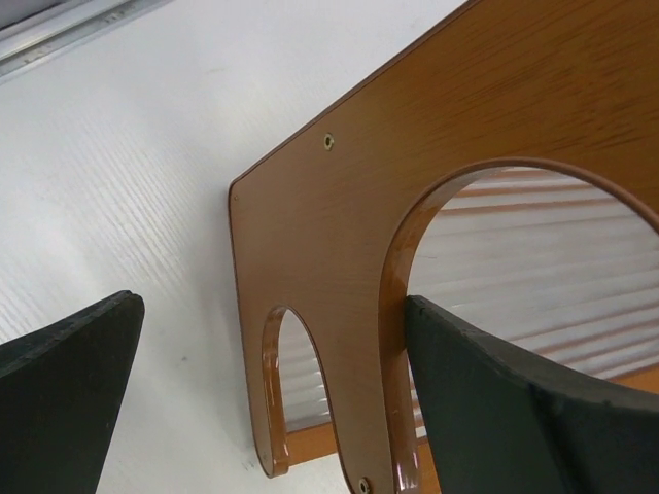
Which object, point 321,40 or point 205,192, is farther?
point 321,40

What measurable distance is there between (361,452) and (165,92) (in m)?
0.252

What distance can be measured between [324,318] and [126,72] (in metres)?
0.218

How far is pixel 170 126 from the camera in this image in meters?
0.290

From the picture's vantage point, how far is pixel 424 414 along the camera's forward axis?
12.7 cm

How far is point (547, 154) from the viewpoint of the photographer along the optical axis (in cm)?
10.1

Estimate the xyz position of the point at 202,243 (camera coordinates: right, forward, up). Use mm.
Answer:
(-86, 294, 2)

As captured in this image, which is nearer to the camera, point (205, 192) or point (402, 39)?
point (205, 192)

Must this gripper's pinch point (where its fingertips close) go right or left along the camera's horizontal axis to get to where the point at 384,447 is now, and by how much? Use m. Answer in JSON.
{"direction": "right", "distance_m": 0.038}

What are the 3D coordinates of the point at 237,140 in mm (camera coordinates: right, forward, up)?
(-65, 310, 75)

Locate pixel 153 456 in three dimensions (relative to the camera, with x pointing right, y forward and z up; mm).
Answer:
(-112, 271, -133)

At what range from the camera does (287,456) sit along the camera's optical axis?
0.281 metres

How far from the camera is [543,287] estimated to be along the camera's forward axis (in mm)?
406

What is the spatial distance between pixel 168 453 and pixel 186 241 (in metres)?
0.138

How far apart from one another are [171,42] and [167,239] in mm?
134

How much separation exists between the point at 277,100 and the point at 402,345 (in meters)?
0.234

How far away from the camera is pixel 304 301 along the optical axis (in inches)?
7.69

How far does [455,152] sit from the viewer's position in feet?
0.390

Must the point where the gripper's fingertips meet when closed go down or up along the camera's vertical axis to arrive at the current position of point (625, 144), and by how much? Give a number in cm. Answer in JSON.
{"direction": "up", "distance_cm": 3.8}

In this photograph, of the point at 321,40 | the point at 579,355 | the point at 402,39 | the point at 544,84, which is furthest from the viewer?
the point at 579,355

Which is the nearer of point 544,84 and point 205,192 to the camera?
point 544,84

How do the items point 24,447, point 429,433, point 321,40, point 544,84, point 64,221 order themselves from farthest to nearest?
point 321,40
point 64,221
point 429,433
point 544,84
point 24,447

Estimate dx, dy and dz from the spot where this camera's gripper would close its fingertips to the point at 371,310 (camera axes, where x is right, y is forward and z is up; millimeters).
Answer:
(34, 1, -2)

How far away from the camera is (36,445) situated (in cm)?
8.3

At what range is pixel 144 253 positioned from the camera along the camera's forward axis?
27.7 cm

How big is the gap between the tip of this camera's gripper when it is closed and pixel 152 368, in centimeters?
16.8

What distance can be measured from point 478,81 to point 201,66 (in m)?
0.243
